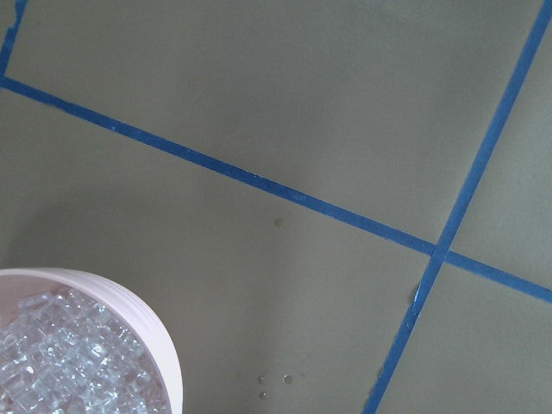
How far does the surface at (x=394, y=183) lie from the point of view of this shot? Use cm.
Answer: 32 cm
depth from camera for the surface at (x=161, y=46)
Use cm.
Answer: 33 cm
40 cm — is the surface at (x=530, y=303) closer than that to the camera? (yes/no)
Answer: Yes
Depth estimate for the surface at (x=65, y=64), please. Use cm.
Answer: 34 cm
